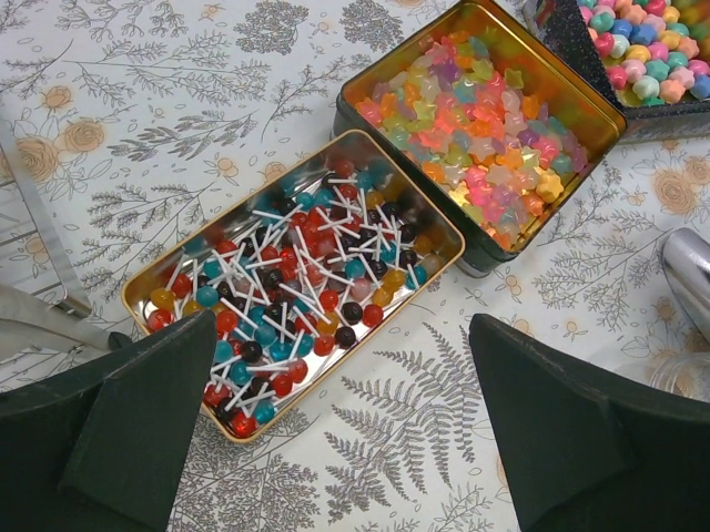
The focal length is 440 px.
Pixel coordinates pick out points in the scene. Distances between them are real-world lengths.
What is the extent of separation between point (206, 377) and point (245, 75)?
0.962 feet

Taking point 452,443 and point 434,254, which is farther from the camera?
point 434,254

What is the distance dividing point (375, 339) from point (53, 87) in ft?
1.012

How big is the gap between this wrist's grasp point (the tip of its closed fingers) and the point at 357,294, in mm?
154

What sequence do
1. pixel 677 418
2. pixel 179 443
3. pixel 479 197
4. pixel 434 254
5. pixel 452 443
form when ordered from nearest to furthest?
pixel 677 418 < pixel 179 443 < pixel 452 443 < pixel 434 254 < pixel 479 197

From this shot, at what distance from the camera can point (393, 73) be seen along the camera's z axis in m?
0.349

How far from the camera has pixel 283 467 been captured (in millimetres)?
275

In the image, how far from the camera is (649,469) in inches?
2.45

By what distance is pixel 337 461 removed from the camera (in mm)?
281

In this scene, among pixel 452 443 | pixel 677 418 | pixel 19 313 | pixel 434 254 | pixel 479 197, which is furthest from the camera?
pixel 479 197

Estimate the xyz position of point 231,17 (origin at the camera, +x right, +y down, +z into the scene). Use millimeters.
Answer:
(-99, -219, 372)

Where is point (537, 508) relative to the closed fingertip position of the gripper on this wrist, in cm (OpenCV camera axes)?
(4.5, 3.6, -5.1)

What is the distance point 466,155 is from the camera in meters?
0.352

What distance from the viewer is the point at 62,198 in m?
0.302

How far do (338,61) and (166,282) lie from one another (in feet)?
0.783

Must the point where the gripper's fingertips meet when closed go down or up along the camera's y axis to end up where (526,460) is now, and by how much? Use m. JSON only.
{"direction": "down", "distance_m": 0.028}

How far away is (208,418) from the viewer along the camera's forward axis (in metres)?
0.275

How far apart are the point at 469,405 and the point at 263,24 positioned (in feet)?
1.161

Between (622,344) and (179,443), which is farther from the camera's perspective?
(622,344)

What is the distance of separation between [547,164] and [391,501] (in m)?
0.292

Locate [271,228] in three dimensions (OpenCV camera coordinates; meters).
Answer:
(-0.052, -0.029, 0.303)

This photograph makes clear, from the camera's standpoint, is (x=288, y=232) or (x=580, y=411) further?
(x=288, y=232)

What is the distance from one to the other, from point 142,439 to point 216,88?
31.7 centimetres

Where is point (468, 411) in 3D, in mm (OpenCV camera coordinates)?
(86, 99, 304)

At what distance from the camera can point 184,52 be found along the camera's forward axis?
0.354 m

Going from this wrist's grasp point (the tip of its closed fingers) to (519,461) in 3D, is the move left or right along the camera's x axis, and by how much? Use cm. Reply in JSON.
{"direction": "right", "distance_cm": 4.5}

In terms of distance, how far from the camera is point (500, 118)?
1.223 feet
